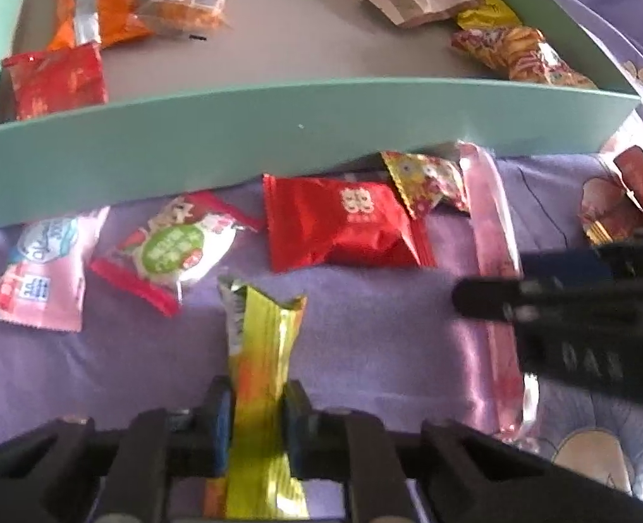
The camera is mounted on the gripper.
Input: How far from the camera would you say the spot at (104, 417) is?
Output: ~15.0 cm.
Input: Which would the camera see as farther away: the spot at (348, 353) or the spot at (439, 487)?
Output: The spot at (348, 353).
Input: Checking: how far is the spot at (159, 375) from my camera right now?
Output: ~16.3 cm.
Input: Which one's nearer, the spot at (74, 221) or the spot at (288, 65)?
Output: The spot at (74, 221).
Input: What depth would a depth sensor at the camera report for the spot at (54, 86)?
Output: ~19.8 cm.
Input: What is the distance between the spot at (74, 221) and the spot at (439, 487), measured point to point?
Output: ~17.2 cm.
